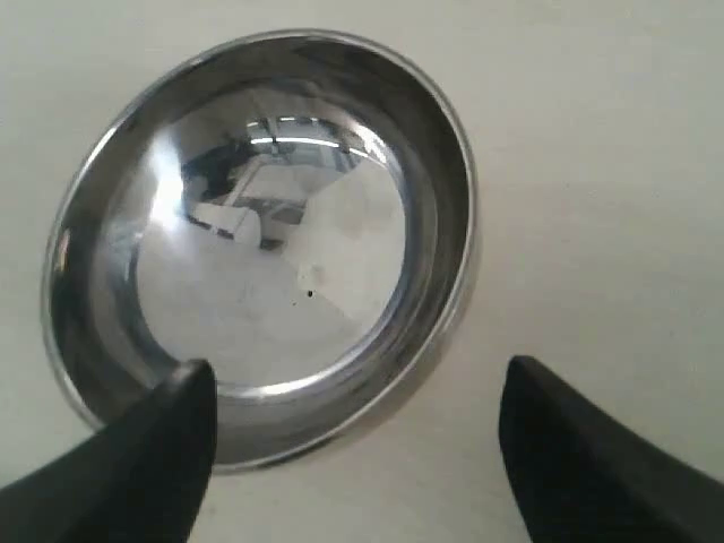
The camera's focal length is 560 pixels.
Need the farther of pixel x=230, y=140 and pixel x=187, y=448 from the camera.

From the camera's viewpoint, the farther of pixel x=230, y=140 and pixel x=187, y=448 is pixel x=230, y=140.

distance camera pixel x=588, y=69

From where the picture was taken, pixel x=588, y=69 is about 22.1 centimeters away.

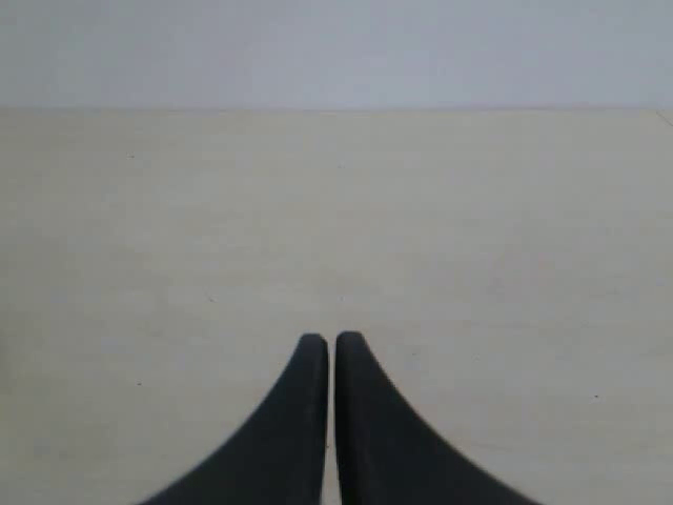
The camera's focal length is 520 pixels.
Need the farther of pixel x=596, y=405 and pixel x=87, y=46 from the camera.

From the camera's viewpoint, the farther of pixel x=596, y=405 and pixel x=87, y=46 is pixel x=87, y=46.

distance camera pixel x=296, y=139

From where the picture was taken, pixel x=296, y=139 is about 60.4 centimeters away.

